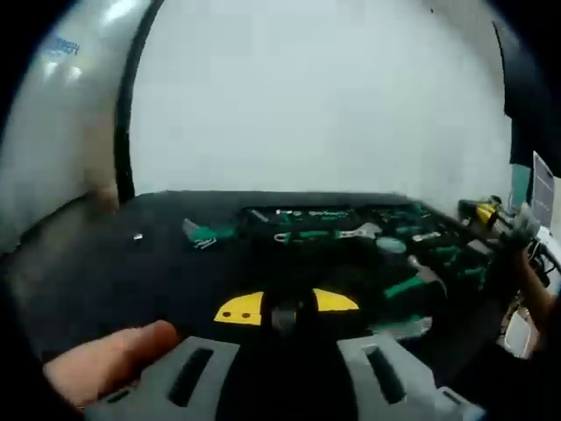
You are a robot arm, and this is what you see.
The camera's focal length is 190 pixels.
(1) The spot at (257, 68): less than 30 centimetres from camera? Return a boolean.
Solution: false
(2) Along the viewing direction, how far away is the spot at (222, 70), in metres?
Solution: It's 0.488 metres away.
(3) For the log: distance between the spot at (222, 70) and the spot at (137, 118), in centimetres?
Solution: Looks like 37.9 centimetres.
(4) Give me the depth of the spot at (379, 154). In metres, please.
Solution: Roughly 0.686 metres.
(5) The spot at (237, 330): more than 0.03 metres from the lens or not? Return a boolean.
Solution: true
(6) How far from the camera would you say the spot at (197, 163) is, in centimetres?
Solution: 60.4 centimetres, roughly.
